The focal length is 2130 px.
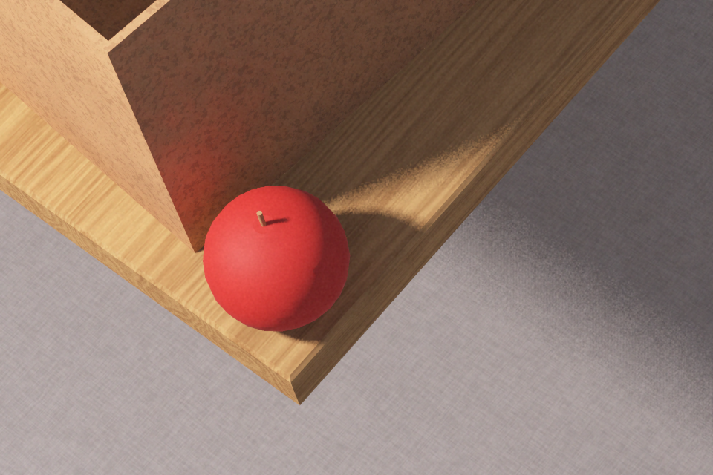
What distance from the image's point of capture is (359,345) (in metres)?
1.746

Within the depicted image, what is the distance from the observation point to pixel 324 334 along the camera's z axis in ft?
3.294

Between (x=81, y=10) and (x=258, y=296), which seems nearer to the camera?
(x=258, y=296)

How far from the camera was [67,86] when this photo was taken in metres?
0.994

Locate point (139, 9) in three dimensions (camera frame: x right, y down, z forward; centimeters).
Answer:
(-11.4, -12.0, 111.5)

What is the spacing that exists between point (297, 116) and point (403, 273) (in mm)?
92

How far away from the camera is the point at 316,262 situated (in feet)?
3.163

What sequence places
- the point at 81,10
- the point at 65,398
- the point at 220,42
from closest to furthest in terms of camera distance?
the point at 220,42 → the point at 81,10 → the point at 65,398

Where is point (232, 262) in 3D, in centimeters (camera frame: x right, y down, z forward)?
(-5.6, 1.1, 96.5)

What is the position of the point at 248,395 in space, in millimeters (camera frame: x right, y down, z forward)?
(-88, 129, 1738)

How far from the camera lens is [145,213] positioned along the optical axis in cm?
105.4

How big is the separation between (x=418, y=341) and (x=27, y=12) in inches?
32.81

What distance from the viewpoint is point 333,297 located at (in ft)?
3.220

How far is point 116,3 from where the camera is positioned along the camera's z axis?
44.07 inches

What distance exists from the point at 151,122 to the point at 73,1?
0.202 m

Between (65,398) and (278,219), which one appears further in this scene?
(65,398)

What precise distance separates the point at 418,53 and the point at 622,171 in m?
0.740

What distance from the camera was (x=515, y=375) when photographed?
171.0cm

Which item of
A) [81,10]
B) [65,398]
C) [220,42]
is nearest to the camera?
[220,42]

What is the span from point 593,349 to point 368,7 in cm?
74.5

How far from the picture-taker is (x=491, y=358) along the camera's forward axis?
5.647 ft

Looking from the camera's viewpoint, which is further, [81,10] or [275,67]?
[81,10]

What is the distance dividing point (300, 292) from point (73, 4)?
0.250 meters
